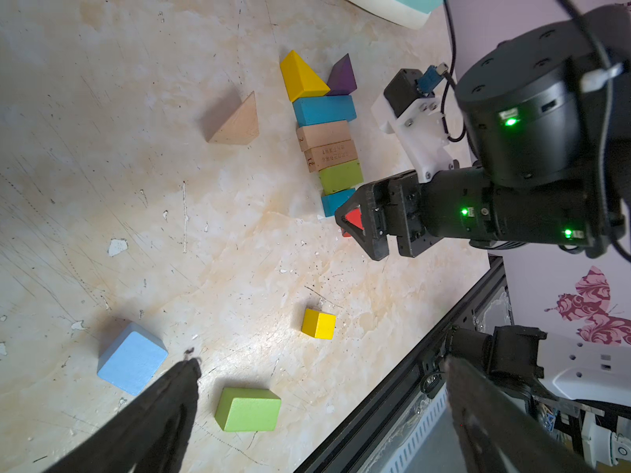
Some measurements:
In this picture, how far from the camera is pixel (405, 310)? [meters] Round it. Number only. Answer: 0.42
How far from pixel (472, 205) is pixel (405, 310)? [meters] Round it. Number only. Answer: 0.26
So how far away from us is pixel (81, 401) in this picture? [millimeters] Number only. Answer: 188
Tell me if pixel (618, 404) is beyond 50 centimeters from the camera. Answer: no
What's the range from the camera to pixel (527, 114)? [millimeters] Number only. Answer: 136
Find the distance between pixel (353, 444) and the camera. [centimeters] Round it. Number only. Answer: 34
